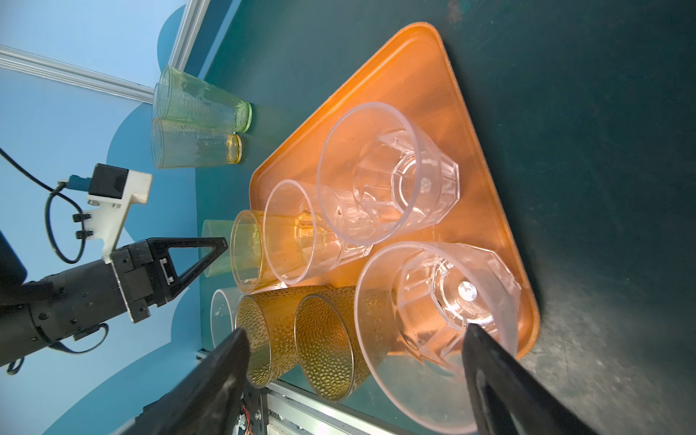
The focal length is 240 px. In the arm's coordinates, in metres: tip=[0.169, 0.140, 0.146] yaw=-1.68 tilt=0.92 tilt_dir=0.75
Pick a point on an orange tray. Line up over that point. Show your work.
Orange tray: at (407, 76)
Where the gripper would land: (468, 279)
Offset right in the picture ≈ -0.051 m
Offset up in the picture ≈ 0.174 m
Picture right, in the arm's axes = (cos(yaw), sin(yaw)) = (cos(-1.68), sin(-1.68)) = (-0.109, -0.994)
Picture up, in the arm's axes = (-sin(yaw), cos(yaw)) = (0.994, -0.109)
Move = offset right × picture right + offset up × picture up = -0.051 × (-0.109, -0.994) + 0.174 × (0.994, -0.109) = (0.179, 0.032) m
Goal = tip + move = (0.169, 0.140) + (0.179, 0.032) = (0.348, 0.172) m
Length of the move = √(0.179² + 0.032²) = 0.182 m
Lined up before the move (within 0.02 m)? 0.182 ≥ 0.02, so no
